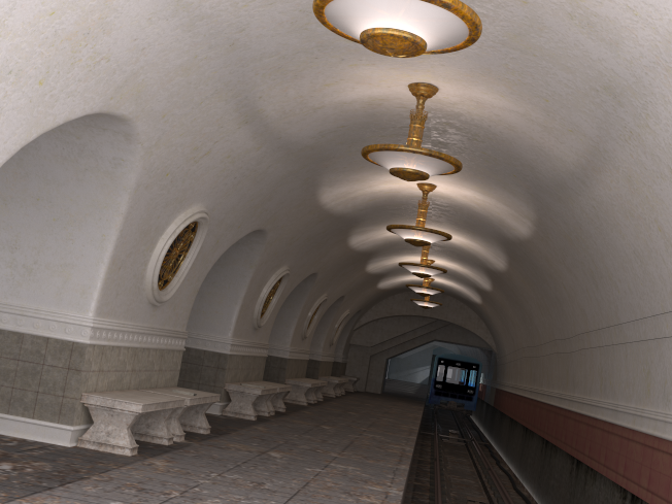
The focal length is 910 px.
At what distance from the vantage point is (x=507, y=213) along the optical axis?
13.7 m

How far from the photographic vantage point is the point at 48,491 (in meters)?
6.34

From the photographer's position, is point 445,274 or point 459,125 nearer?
point 459,125

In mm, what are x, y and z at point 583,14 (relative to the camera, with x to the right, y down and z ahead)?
(1673, -1599, 6199)

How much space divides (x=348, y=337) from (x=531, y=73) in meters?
25.5

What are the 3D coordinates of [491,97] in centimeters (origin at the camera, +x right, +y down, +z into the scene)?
(150, -149, 887)

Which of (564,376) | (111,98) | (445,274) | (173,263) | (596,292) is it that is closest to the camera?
(111,98)

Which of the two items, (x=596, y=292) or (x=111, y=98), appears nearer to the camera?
(x=111, y=98)

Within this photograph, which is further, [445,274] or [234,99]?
[445,274]

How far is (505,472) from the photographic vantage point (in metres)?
22.6

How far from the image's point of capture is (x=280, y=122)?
31.7ft

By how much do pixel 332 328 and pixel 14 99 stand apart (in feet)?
70.6

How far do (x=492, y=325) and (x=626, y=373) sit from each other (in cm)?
1910

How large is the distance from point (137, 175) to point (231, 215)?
324 cm

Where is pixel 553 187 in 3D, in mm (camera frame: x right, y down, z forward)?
(2523, -750, 10575)

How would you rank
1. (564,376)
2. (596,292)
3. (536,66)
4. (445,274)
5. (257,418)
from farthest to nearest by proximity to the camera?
(445,274) → (564,376) → (257,418) → (596,292) → (536,66)

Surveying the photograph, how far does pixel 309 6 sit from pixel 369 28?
1949 millimetres

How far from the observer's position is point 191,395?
1067 cm

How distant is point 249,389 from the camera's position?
1453 cm

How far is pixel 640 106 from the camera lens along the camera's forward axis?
6828 millimetres

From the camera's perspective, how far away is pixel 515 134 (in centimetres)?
968

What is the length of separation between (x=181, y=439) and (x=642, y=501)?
5.12 metres

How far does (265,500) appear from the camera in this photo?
7379mm
